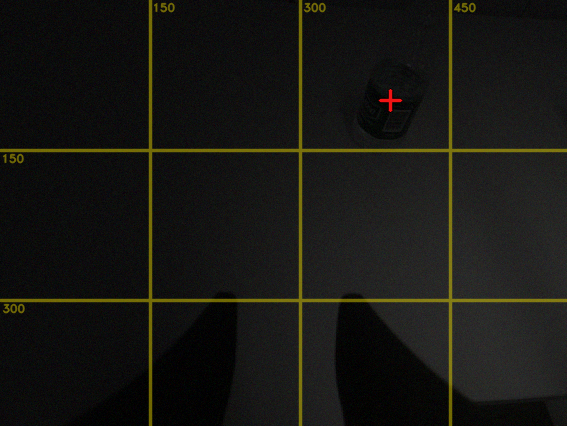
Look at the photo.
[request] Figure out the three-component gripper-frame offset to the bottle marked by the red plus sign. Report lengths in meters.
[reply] The move is 0.099 meters to the right, 0.009 meters up and 0.327 meters forward.
